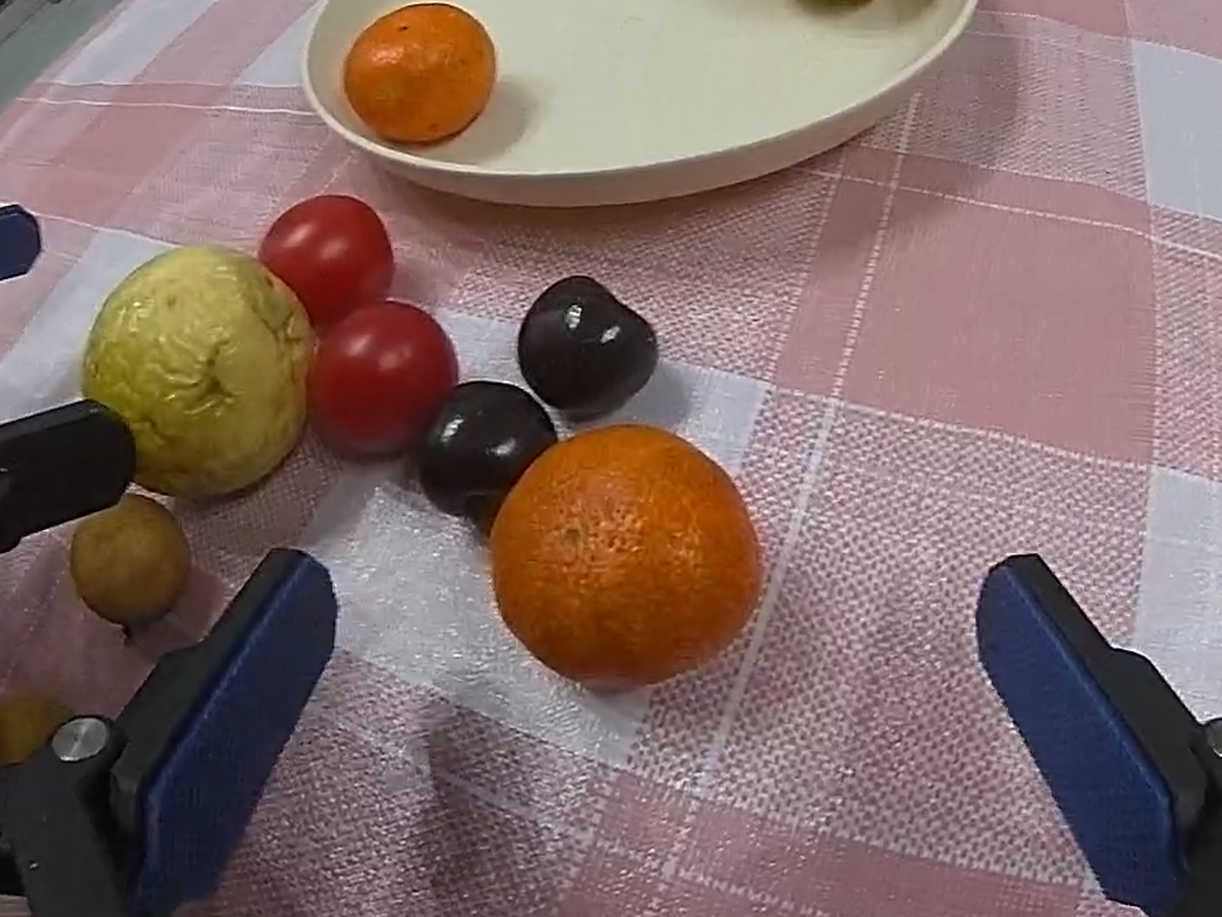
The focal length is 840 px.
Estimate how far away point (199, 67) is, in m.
0.288
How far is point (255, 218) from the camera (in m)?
0.218
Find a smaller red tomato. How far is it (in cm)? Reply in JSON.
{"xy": [384, 365], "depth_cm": 14.2}
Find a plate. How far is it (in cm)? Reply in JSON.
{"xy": [657, 59], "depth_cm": 22.8}
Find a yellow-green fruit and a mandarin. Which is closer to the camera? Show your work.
Yellow-green fruit: at (195, 348), depth ~ 13.1 cm
Mandarin: at (627, 551), depth ~ 10.7 cm
Comparison: 10.7 < 13.1
Answer: mandarin
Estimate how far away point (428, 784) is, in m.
0.121
